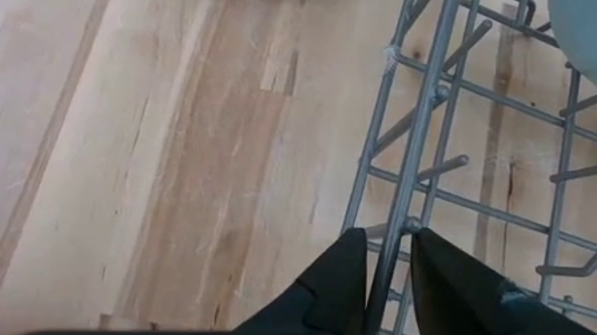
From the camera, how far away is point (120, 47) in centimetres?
23.7

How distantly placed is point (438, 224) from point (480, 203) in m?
0.025

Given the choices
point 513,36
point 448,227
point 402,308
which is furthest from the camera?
point 513,36

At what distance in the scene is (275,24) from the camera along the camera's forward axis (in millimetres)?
246

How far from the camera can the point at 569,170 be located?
0.239 metres

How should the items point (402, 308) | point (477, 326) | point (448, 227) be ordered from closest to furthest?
point (477, 326) → point (402, 308) → point (448, 227)

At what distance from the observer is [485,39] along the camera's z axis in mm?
255

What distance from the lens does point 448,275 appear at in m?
0.076

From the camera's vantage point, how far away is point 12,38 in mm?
234

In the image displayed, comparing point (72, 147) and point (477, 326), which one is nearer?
point (477, 326)

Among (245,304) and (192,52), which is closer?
(245,304)

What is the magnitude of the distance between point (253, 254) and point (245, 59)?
10.5cm

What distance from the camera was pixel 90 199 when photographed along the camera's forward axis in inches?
8.63

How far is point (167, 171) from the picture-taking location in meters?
0.224

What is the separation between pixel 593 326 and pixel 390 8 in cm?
21.7

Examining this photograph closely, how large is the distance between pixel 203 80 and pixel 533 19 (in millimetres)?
207

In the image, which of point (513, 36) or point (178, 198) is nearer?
point (178, 198)

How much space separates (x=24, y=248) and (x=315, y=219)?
0.446 ft

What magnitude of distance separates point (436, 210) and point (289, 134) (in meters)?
0.090

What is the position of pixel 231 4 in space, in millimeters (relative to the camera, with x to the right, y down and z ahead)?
(-37, -92, 247)

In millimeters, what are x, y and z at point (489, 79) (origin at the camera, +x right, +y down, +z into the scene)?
(116, -54, 249)

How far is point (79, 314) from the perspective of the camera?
8.18 inches

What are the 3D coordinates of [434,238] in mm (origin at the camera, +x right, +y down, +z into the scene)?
(31, 16, 94)
